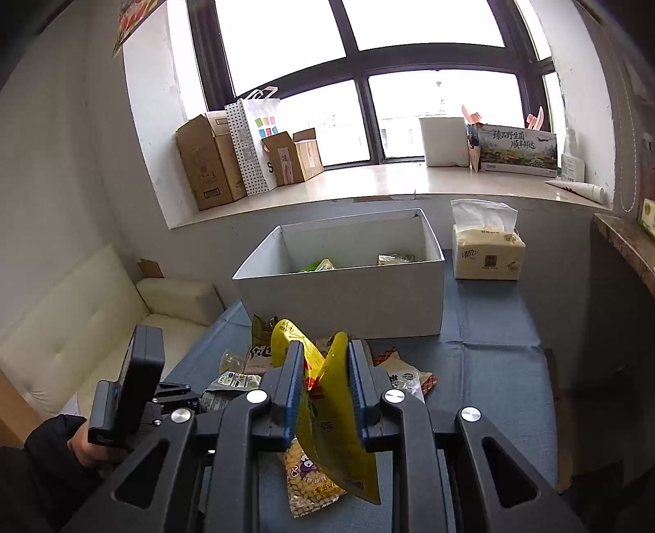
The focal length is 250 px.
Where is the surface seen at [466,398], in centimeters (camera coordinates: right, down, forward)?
(16.6, 13.2, 23.5)

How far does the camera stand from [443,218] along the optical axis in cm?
49.4

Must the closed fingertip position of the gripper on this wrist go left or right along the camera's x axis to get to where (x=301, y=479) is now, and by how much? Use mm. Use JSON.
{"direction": "left", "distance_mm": 22}

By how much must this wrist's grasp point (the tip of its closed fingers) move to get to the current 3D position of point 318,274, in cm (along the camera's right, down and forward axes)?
(-0.6, -4.8, 18.0)

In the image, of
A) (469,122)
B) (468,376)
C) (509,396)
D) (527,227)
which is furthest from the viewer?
(469,122)

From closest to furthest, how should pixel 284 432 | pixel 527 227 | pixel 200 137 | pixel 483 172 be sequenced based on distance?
pixel 284 432 < pixel 527 227 < pixel 483 172 < pixel 200 137

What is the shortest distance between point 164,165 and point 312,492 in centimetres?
112.5

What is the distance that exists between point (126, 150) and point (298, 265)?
3.098 ft

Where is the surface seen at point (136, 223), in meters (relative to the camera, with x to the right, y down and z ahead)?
(-0.907, -0.295, 0.954)

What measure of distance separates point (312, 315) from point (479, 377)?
239 mm

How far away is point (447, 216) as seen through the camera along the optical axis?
0.49 meters

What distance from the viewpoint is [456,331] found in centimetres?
32.4

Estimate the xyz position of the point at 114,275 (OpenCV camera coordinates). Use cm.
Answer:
(-107.8, -4.4, 97.1)

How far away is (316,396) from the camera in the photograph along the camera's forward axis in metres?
0.11

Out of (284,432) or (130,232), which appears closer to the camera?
(284,432)

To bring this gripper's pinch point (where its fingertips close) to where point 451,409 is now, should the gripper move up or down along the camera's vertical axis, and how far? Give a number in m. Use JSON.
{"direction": "down", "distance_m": 0.104}

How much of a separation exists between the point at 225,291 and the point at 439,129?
3.223 ft

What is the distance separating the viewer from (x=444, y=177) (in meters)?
0.59

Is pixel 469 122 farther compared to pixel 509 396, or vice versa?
pixel 469 122

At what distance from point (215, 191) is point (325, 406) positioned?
3.336 feet

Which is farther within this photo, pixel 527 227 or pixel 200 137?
pixel 200 137

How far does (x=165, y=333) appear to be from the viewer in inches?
37.12

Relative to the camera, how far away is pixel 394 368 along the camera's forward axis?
0.28 metres

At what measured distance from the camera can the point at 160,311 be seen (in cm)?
110.8

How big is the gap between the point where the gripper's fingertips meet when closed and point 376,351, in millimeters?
224

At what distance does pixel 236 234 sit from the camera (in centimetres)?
74.7

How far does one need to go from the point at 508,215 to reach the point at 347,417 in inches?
17.11
